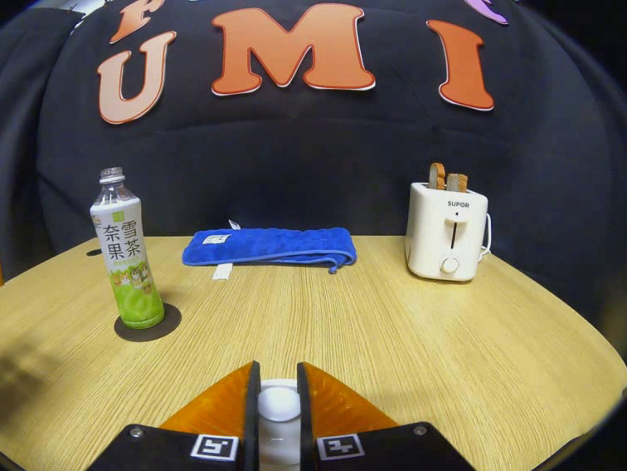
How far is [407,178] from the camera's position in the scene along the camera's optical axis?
0.616 meters

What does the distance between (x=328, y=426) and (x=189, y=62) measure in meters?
0.759

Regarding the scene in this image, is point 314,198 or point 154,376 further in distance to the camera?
point 314,198

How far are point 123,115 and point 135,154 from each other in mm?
140

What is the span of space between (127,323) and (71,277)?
11.50 inches

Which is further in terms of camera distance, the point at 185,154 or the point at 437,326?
the point at 185,154

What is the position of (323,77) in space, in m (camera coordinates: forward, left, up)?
(0.517, -0.040, 0.414)

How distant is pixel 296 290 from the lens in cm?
39.6

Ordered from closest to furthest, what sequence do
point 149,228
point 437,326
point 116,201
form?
point 116,201, point 437,326, point 149,228

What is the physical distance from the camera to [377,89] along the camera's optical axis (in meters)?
0.525

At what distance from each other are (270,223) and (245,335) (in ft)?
1.429

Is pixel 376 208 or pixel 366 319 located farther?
pixel 376 208

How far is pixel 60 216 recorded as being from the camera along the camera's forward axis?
575 mm

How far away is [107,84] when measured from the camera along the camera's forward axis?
456 mm

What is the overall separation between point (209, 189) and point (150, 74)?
0.411 meters

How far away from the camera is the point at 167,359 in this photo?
0.209 m

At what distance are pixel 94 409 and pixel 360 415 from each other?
8.55 inches

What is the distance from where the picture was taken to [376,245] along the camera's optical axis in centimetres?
62.8

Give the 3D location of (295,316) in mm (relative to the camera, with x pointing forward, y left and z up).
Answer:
(321, 21, -115)

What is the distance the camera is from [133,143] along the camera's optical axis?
0.552m

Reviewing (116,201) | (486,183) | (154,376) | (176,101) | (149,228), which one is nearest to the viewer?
(154,376)

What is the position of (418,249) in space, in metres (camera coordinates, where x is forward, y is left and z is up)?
(0.440, -0.184, -0.025)

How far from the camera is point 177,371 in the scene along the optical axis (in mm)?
194
